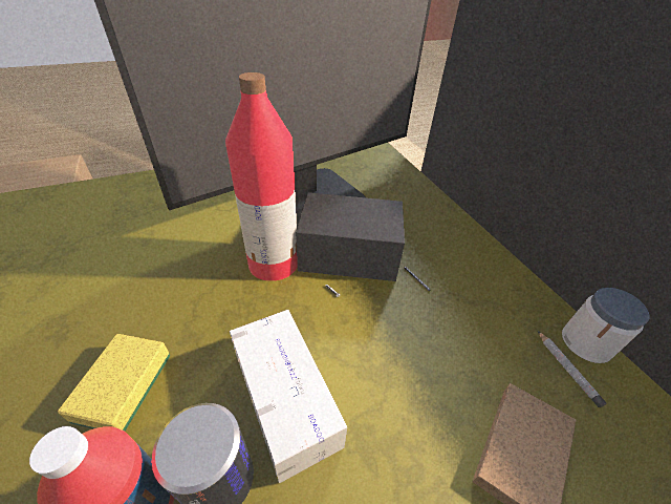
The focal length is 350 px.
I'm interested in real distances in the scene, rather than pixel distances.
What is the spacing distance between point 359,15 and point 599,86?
0.448 metres

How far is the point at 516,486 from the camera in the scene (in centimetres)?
36.9

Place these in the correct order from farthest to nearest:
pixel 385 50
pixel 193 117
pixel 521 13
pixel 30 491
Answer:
pixel 521 13 > pixel 385 50 > pixel 193 117 > pixel 30 491

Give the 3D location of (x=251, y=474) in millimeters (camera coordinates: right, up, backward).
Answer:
(-89, -233, -369)

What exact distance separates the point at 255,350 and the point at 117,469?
0.178 metres

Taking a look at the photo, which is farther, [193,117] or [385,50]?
[385,50]

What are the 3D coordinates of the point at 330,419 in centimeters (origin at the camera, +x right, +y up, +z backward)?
(-0.5, -17.7, -37.2)

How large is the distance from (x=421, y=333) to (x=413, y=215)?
296 millimetres

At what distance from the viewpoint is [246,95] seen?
418mm

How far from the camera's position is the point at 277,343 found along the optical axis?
0.436m

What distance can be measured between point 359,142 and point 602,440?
2.083 ft

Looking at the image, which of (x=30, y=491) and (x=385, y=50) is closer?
(x=30, y=491)

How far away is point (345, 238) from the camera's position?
0.553 m

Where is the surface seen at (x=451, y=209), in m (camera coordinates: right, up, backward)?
(0.254, 0.093, -0.769)

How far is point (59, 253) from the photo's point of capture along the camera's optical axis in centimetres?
62.6

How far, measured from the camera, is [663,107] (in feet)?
1.818

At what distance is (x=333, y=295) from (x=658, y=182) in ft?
1.871

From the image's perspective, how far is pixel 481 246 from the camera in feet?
2.240

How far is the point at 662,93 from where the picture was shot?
0.551 meters

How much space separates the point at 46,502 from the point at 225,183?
481mm

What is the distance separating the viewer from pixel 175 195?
1.924ft

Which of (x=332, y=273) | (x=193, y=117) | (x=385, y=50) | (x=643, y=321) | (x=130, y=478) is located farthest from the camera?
(x=385, y=50)
